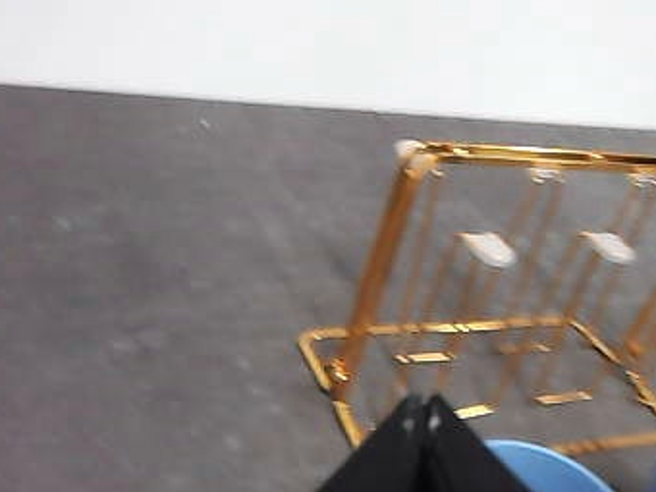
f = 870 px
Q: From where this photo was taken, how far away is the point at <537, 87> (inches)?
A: about 39.0 in
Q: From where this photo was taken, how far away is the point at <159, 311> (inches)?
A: about 21.8 in
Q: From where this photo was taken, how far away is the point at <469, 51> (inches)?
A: about 36.5 in
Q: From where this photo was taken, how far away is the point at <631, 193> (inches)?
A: about 34.5 in
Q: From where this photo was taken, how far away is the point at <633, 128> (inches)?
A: about 42.3 in
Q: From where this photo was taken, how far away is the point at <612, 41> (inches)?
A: about 38.9 in
